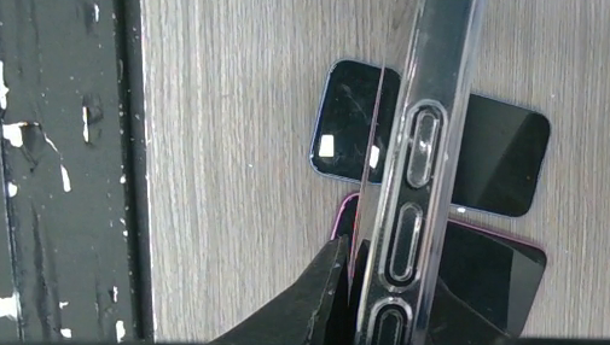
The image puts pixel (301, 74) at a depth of 315 millimetres.
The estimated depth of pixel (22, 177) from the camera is 310 millimetres.
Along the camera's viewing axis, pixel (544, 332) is 341 millimetres out.
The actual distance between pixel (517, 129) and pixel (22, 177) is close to 287 millimetres.
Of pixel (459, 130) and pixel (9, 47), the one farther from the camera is pixel (9, 47).
